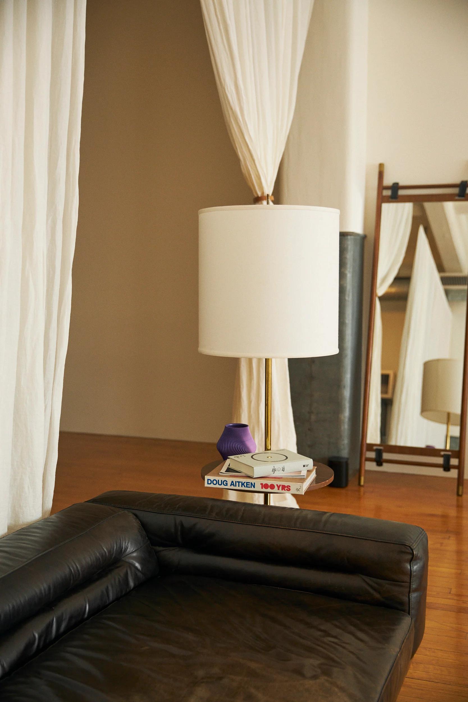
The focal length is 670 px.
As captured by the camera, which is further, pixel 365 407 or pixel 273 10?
pixel 365 407

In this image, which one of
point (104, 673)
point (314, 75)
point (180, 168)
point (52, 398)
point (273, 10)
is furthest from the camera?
point (180, 168)

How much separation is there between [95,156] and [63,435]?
240 centimetres

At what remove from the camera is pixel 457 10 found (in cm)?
417

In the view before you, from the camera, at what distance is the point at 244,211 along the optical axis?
2008mm

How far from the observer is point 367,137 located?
448cm

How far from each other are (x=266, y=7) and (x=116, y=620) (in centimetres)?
292

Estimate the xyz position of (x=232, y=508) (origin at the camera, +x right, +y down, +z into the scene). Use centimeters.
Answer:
(0, 47, 199)

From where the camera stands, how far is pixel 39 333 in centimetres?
209

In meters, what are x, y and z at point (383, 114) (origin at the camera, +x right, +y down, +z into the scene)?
(0.99, -1.57, 4.43)

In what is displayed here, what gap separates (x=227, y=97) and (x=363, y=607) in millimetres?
2461

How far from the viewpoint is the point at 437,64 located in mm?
4285

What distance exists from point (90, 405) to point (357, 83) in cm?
335

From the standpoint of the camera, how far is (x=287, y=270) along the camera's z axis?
2.01m

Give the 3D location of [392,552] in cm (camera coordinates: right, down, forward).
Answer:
(42, 53, 176)

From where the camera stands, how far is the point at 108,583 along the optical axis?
1.77 m

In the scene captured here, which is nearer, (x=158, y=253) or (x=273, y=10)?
(x=273, y=10)

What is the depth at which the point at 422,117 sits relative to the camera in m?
4.35

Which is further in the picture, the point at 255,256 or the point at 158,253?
the point at 158,253

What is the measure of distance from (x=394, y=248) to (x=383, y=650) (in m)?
3.25

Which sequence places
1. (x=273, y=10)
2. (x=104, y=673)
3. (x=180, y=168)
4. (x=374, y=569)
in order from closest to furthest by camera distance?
1. (x=104, y=673)
2. (x=374, y=569)
3. (x=273, y=10)
4. (x=180, y=168)

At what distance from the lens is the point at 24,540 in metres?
1.72

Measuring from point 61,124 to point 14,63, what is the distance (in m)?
0.24
